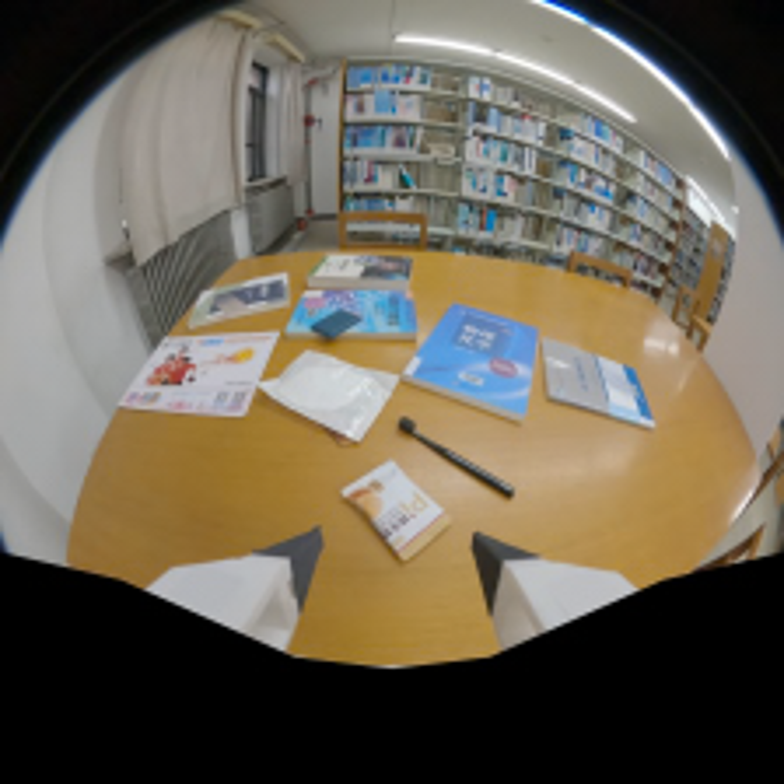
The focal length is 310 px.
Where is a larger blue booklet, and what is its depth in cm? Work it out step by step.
Pixel: (474, 358)
Opposite edges: (427, 339), (529, 375)
Apparent size = √((529 − 427)² + (375 − 339)²) = 108 px
Actual size ≈ 19.8 cm
Distance = focal length × actual size / apparent size = 310 × 19.8 / 108 = 56.8 cm
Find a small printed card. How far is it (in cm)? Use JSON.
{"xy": [407, 519], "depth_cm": 31.9}
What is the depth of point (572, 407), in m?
0.465
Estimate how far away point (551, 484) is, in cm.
36.0
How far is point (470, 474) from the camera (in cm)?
37.2
